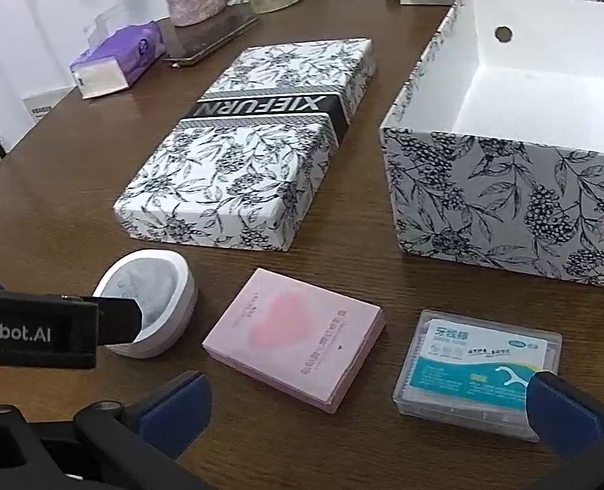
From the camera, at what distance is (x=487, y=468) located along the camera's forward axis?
0.218 m

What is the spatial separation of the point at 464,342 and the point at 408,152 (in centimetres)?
10.6

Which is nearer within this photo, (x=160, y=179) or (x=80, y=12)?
(x=160, y=179)

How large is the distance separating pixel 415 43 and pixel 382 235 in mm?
324

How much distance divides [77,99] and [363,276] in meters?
0.652

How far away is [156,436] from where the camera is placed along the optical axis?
9.4 cm

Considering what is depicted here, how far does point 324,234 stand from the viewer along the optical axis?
36.3 cm

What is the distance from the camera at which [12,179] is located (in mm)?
613

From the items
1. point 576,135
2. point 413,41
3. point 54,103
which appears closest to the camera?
point 576,135

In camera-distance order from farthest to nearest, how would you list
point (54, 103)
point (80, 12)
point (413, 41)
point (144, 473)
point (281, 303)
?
point (54, 103) → point (80, 12) → point (413, 41) → point (281, 303) → point (144, 473)

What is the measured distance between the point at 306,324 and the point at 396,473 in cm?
9.7

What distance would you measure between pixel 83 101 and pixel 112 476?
0.779 m

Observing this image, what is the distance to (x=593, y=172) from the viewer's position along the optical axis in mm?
211

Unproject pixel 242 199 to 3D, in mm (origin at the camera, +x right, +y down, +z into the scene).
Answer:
(-43, -33, 350)

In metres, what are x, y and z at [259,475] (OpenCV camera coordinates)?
(-0.027, 0.128, 0.251)

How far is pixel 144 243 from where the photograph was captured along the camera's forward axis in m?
0.413

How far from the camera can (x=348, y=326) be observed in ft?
0.884

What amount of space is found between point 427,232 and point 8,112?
1.673 meters

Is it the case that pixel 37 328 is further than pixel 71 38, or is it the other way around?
pixel 71 38

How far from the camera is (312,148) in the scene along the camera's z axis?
0.380 metres

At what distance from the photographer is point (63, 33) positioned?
1.108 meters

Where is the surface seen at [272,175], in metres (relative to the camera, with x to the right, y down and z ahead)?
(-0.022, -0.051, 0.361)

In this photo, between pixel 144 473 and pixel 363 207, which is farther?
pixel 363 207
